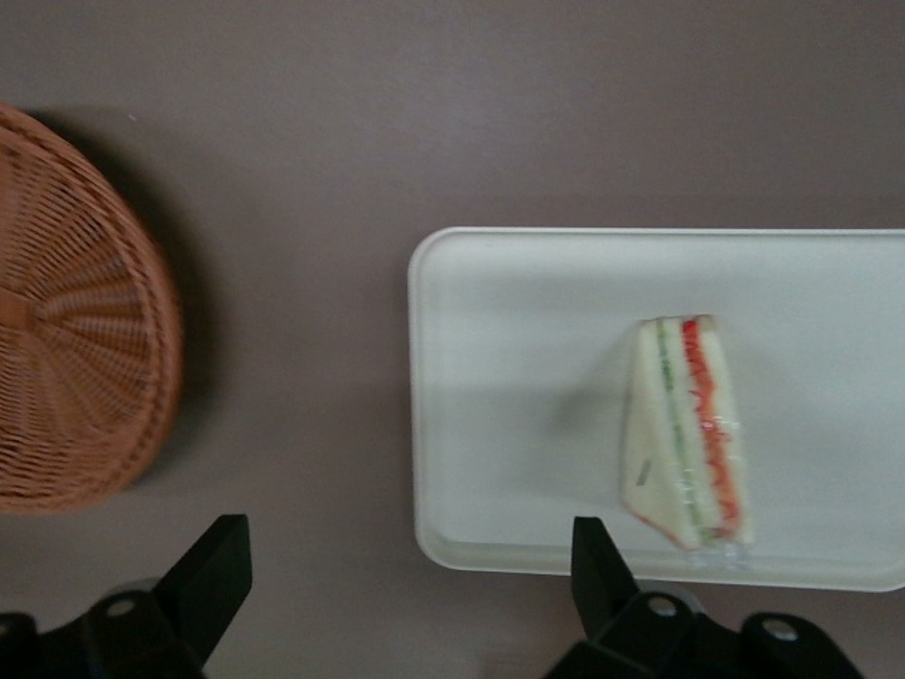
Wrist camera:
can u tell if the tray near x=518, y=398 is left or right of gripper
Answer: right
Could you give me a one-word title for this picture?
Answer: Sandwich
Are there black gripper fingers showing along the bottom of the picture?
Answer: Yes, two of them.
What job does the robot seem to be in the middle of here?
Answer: Moving a wrapped sandwich
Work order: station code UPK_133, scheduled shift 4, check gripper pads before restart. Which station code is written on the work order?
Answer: The station code on the work order is UPK_133.
